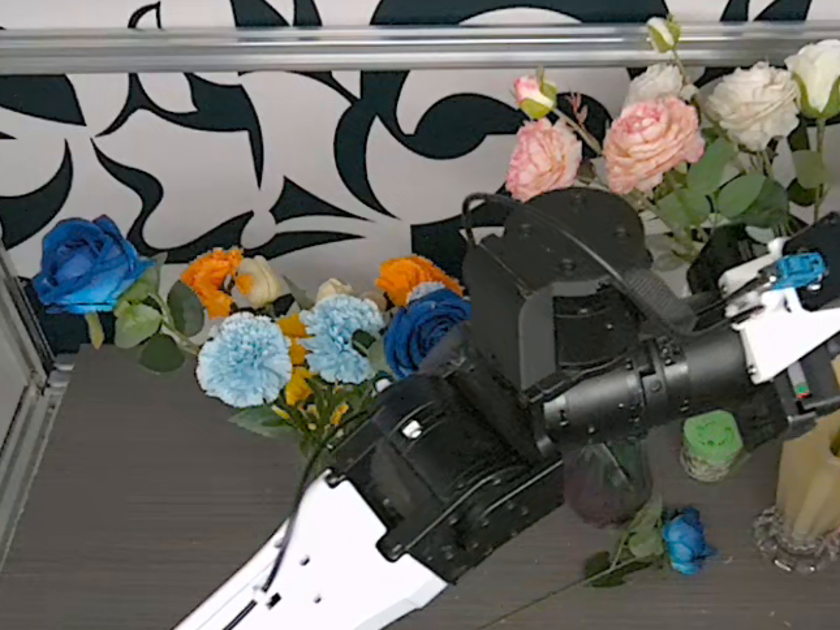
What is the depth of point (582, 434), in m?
0.453
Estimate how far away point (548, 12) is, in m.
0.952
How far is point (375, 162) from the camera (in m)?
1.072
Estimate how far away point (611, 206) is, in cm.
40.1
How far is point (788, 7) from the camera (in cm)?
94.7
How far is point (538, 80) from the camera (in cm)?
69.9
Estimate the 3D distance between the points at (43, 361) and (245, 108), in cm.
45.2
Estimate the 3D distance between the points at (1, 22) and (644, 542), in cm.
81.4
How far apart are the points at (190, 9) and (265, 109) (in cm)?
11.7
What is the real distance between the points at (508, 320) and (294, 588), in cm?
15.0
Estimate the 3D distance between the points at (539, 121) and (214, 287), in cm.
29.4
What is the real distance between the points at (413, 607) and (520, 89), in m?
0.427
